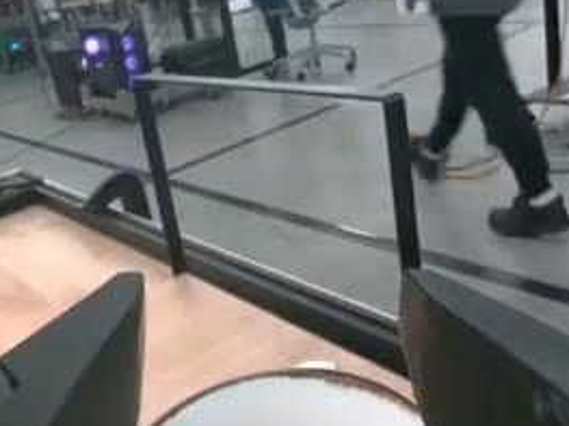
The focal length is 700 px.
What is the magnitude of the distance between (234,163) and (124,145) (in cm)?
87.5

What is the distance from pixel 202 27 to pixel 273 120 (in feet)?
3.75

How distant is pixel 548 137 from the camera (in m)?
3.13

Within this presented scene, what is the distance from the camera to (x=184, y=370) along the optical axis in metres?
0.35

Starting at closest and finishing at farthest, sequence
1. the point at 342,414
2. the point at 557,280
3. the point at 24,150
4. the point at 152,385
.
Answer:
the point at 342,414, the point at 152,385, the point at 557,280, the point at 24,150

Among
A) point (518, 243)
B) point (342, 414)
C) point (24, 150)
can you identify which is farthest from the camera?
point (24, 150)

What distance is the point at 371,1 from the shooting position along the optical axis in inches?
224.04

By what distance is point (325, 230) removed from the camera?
2.72 meters

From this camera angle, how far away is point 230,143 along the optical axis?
3924mm

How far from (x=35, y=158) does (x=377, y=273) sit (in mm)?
2656

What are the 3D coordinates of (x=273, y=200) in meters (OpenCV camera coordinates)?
(-0.057, -0.059, 3.091)

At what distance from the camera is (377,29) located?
5610 mm

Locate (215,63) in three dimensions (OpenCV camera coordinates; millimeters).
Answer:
(-504, -1068, 4958)

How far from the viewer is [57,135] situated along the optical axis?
4697mm

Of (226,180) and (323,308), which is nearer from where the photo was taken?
(323,308)

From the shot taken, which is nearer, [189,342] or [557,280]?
[189,342]

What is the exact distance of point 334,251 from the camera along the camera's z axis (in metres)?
2.55

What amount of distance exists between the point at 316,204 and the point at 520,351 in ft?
9.48

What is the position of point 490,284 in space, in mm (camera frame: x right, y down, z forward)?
(585, 203, 2123)

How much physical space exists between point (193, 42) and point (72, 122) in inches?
41.21

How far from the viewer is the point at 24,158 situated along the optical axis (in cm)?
425.2

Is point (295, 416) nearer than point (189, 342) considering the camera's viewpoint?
Yes
